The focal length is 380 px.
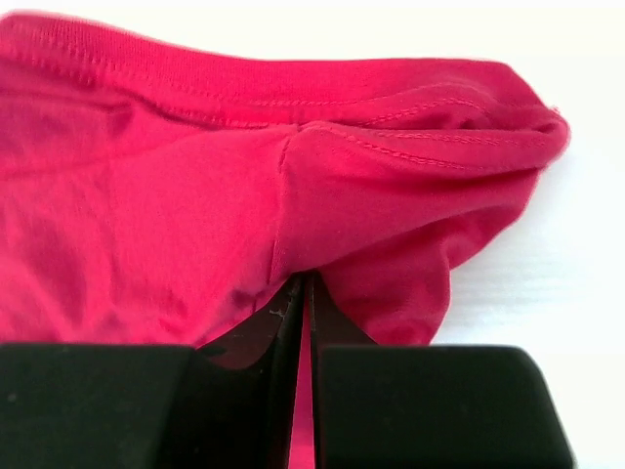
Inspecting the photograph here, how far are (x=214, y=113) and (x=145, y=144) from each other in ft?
0.100

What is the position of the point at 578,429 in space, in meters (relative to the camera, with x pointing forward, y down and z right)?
(0.154, 0.080, 0.105)

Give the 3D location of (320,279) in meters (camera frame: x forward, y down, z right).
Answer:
(0.136, 0.017, 0.000)

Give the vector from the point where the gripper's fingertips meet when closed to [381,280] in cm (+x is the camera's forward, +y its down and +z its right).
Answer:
(-1.0, -0.1, 2.8)

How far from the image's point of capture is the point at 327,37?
0.461 feet

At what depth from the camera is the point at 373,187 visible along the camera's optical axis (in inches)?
5.04

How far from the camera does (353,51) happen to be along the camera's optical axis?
0.141 metres

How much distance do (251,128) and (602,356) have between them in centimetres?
16.2

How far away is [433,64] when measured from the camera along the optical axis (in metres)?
0.132

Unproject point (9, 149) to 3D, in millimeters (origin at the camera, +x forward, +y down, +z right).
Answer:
(151, -33, -124)

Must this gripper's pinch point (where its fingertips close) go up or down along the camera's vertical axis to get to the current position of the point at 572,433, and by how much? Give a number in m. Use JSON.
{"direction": "down", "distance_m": 0.063}

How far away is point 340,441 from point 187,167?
0.131m

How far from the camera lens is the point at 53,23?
14.2cm

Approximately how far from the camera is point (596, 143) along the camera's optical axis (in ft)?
0.457

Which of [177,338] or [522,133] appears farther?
[177,338]

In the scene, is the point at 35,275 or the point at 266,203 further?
the point at 35,275

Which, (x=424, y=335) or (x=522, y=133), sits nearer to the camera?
(x=522, y=133)

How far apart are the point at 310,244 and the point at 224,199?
1.43 inches

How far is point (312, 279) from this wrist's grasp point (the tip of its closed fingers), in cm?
1.5

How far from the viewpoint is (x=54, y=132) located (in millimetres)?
149

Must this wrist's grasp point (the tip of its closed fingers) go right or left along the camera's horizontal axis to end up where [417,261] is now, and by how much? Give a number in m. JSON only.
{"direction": "right", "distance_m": 0.040}

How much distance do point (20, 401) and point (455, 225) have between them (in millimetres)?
130

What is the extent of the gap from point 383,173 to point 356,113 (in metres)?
0.024

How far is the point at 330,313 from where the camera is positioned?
102mm

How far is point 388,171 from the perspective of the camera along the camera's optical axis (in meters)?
0.125
